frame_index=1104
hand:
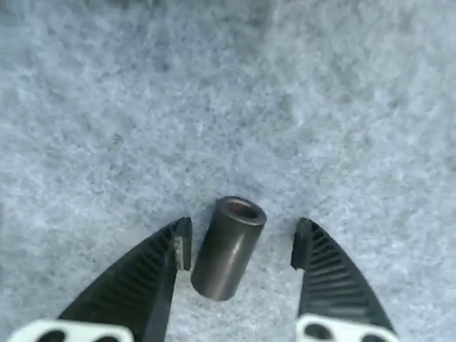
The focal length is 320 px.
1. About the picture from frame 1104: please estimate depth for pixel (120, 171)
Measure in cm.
approx. 11.2 centimeters
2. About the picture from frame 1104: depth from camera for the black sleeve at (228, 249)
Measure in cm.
approx. 11.2 centimeters
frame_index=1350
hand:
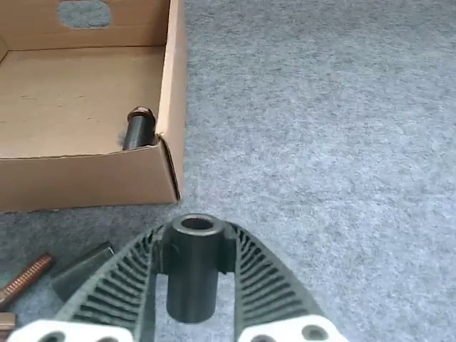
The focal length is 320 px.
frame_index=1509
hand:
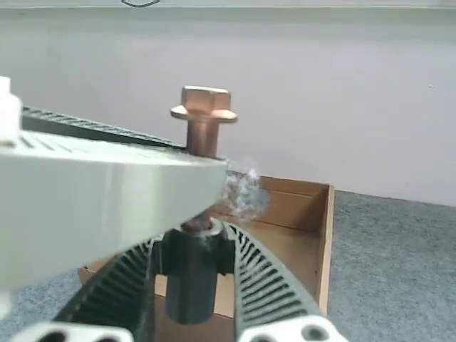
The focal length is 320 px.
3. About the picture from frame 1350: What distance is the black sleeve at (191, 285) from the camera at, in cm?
approx. 11.4 centimeters
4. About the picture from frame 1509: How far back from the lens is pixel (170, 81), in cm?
approx. 47.1 centimeters
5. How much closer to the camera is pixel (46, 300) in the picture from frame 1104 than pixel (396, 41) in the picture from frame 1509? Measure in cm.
24.4 centimeters
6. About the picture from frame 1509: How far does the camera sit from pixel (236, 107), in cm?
approx. 46.2 centimeters
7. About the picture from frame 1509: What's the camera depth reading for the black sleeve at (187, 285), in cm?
approx. 11.2 centimeters
